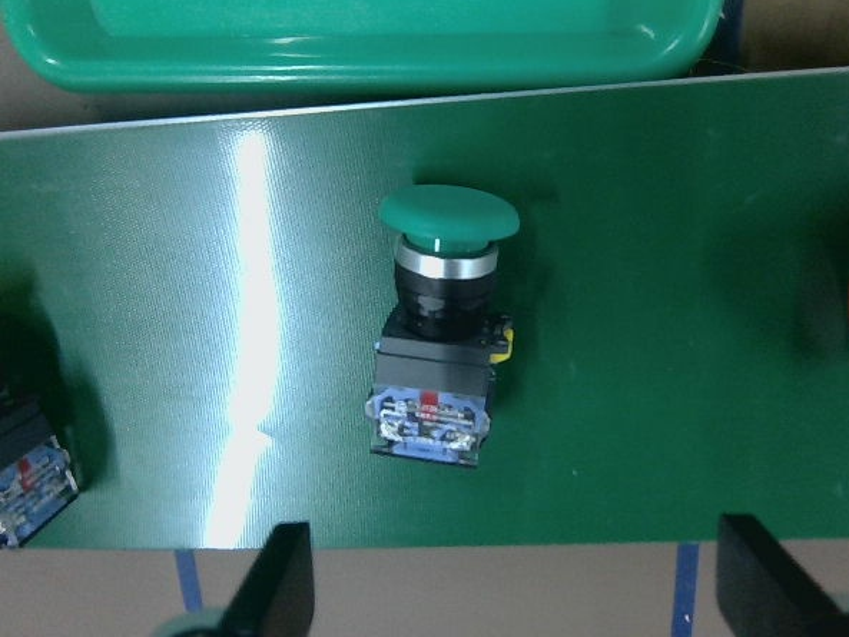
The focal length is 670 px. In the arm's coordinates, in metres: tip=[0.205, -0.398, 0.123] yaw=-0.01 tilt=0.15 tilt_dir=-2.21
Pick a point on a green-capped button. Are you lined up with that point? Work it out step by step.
Green-capped button: at (447, 221)
Going straight down, the gripper lands at: (512, 428)
Error right in the picture ≈ -0.016 m
Error up in the picture ≈ 0.072 m
Picture right, in the arm's axes = (cos(yaw), sin(yaw)) = (cos(-0.01), sin(-0.01)) = (1.000, -0.010)
Picture up, in the arm's axes = (-sin(yaw), cos(yaw)) = (0.010, 1.000)
Move = error right × picture right + error up × picture up = -0.016 × (1.000, -0.010) + 0.072 × (0.010, 1.000) = (-0.015, 0.072) m
Goal = tip + move = (0.205, -0.398) + (-0.015, 0.072) = (0.190, -0.326) m
Length of the move = √((-0.015)² + 0.072²) = 0.074 m
Lined up (within 0.02 m)? 0.074 ≥ 0.02, so no
